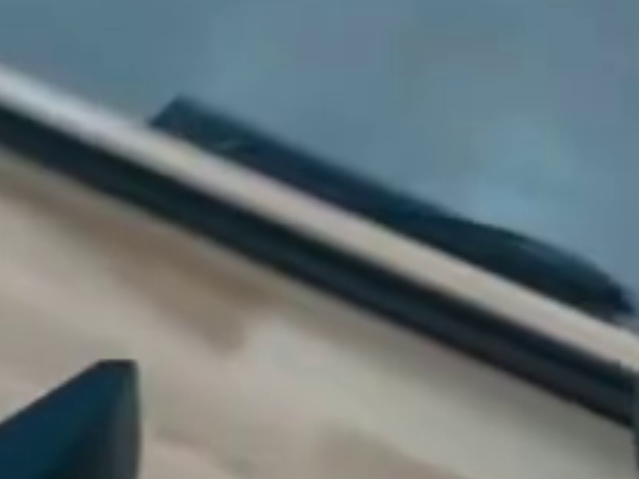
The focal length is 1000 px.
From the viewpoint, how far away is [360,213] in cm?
50.7

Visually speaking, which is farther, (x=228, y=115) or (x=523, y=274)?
(x=228, y=115)

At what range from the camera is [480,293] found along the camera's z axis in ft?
1.54

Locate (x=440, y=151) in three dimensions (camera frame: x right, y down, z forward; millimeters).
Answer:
(191, -138, 1579)

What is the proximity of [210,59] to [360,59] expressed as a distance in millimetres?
248

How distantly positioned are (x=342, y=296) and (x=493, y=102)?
1204 millimetres

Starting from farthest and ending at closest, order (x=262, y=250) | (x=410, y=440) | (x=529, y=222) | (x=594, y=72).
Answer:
(x=594, y=72) > (x=529, y=222) > (x=262, y=250) > (x=410, y=440)

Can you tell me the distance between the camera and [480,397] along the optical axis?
46.0 centimetres

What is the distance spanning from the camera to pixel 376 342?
47.1 centimetres

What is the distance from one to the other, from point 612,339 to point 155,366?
212mm

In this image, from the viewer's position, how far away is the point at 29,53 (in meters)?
1.65

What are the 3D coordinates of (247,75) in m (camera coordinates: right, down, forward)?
(-0.118, -0.269, 1.636)

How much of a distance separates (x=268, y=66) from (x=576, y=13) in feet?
1.75

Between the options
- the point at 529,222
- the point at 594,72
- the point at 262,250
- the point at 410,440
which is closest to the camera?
the point at 410,440

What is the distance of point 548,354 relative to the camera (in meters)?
0.46

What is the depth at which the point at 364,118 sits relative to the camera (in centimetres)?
160.5

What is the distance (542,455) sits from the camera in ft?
1.47

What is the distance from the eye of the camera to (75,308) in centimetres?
47.8

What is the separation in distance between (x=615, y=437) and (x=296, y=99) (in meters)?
1.22

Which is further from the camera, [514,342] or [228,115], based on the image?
[228,115]

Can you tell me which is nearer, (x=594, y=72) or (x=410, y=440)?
(x=410, y=440)

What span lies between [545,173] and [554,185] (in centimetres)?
2.5

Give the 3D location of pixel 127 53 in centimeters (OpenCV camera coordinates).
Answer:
(-31.7, -30.7, 165.2)
